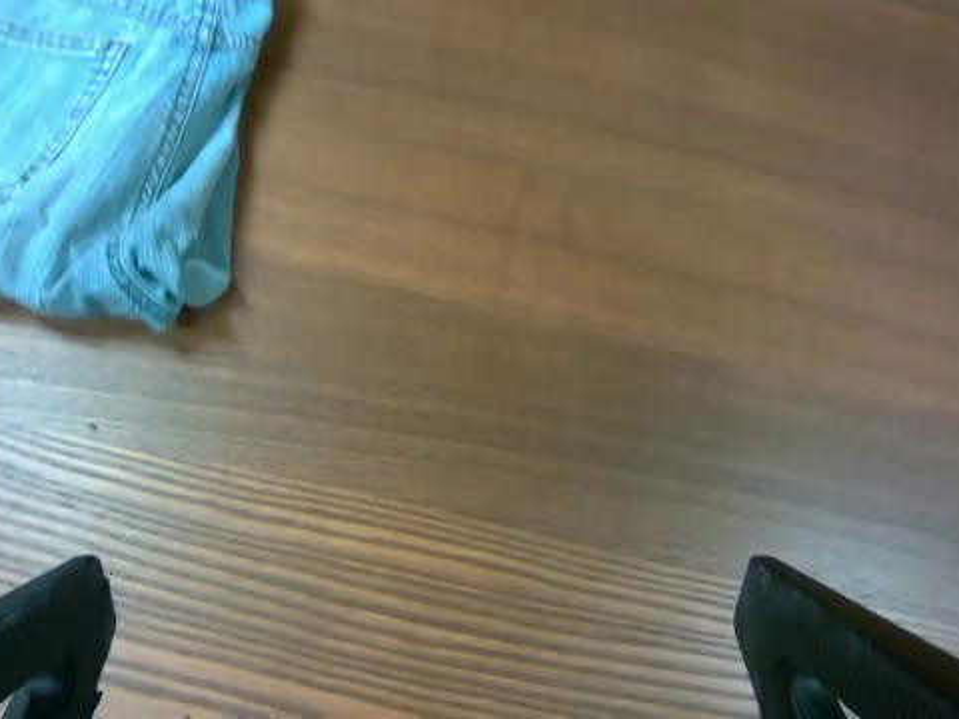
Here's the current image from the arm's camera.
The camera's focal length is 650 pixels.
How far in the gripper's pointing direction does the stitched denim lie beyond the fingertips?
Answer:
roughly 27.5 cm
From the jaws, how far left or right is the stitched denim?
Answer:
21.3 cm to the left
